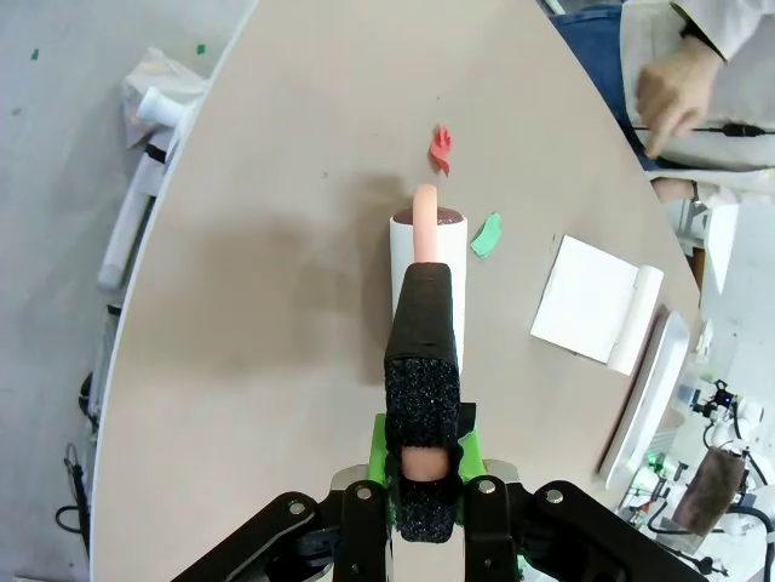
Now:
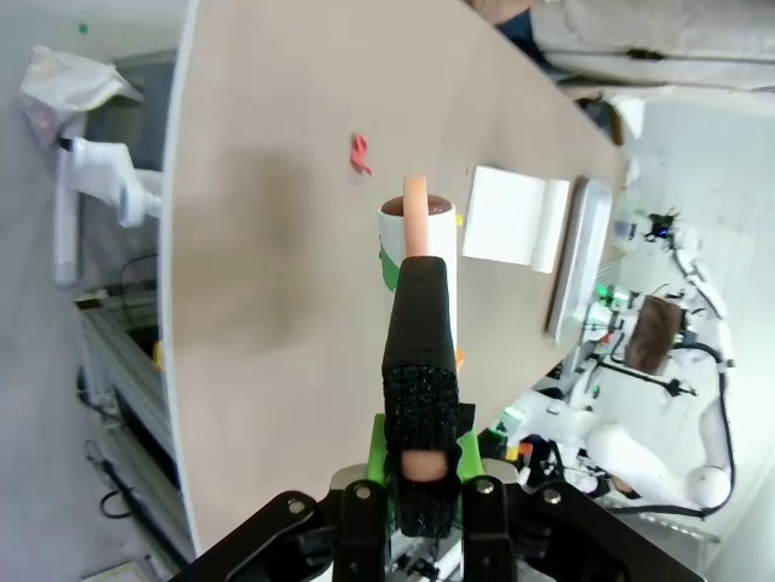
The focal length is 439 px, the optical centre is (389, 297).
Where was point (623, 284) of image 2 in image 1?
[674, 454]
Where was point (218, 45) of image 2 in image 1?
out of view
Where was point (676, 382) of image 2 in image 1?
[709, 561]
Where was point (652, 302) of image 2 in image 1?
[716, 454]
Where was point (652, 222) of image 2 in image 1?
[717, 389]
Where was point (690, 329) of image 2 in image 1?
[749, 492]
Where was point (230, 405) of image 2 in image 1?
[188, 388]
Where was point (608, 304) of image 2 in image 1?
[656, 471]
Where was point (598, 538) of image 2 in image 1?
on the gripper
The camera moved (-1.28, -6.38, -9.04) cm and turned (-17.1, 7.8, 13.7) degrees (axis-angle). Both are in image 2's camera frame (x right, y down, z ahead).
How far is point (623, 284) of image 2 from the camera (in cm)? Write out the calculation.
Same point in image 1: (674, 454)
Lens distortion: too large to triangulate
Estimated depth ≈ 307.9 cm
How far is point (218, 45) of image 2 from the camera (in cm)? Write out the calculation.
Same point in image 1: out of view, so can't triangulate
Estimated depth ≈ 20.8 cm
